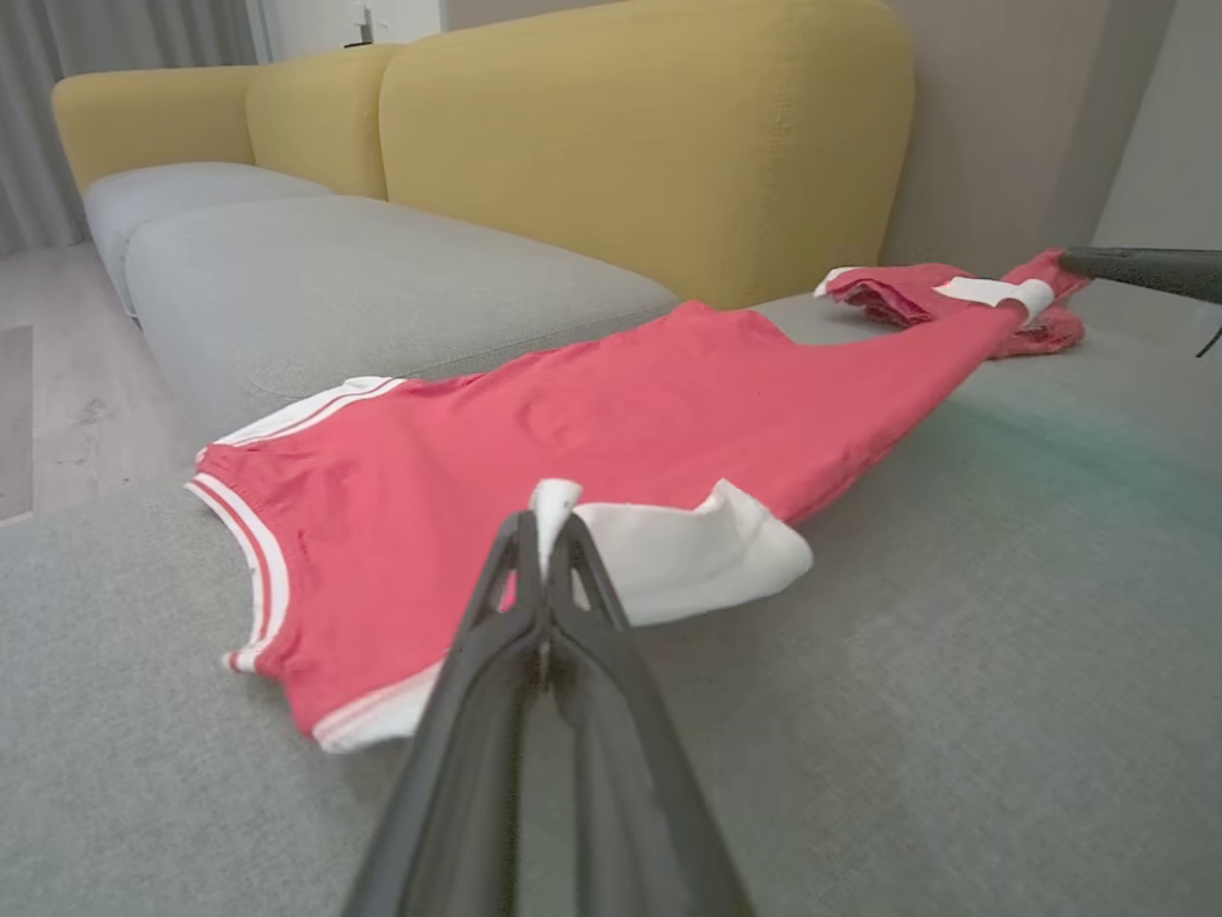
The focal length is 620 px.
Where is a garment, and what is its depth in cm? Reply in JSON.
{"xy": [688, 412], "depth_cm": 36.0}
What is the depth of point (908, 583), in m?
0.260
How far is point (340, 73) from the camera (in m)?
1.540
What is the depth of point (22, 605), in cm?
26.7
